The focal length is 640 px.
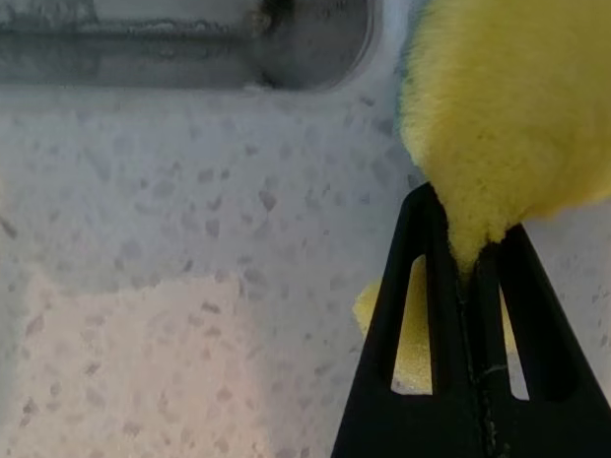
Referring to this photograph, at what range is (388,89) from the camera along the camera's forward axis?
12.7 centimetres

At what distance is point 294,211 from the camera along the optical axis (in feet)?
0.44

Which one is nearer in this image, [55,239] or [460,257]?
[460,257]

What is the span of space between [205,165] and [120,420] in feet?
0.19

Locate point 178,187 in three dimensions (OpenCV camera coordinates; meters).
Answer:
(-0.024, -0.008, 0.130)

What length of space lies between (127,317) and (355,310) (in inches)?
1.85

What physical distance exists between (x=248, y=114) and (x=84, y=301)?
5.0cm

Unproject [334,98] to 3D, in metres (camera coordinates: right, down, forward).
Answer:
(0.006, -0.026, 0.127)

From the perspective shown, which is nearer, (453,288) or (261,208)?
(453,288)

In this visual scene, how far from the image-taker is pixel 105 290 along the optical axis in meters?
0.13

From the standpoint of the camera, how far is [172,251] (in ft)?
0.44

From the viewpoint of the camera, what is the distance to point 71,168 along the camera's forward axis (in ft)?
0.42

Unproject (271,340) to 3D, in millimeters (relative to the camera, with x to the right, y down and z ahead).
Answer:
(-7, 24, 140)

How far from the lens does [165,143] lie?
5.00 inches

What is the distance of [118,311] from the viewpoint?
13.5 cm

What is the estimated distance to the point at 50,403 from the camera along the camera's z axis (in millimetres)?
139

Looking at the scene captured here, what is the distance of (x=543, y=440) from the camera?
7.6 cm

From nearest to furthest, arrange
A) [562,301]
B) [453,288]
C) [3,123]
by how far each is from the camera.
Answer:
1. [453,288]
2. [3,123]
3. [562,301]

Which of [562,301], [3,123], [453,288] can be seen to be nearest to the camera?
[453,288]

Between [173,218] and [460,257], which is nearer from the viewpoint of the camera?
[460,257]

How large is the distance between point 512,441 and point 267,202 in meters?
0.07

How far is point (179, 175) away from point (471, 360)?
2.68 inches

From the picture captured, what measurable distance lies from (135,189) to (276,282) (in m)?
0.03
